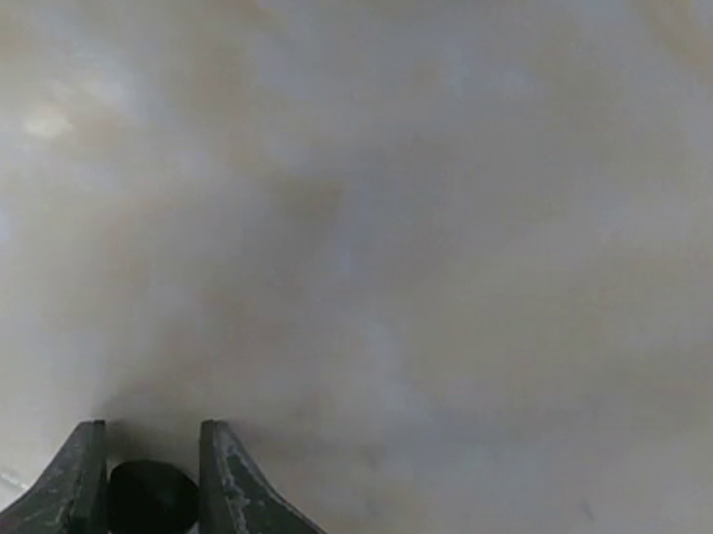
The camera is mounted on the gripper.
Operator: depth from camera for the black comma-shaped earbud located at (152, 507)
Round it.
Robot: 6 in from the camera.
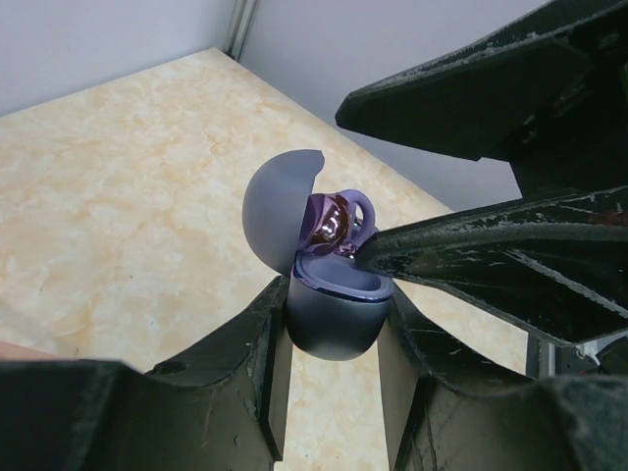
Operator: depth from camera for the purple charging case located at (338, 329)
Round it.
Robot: 4 in from the camera.
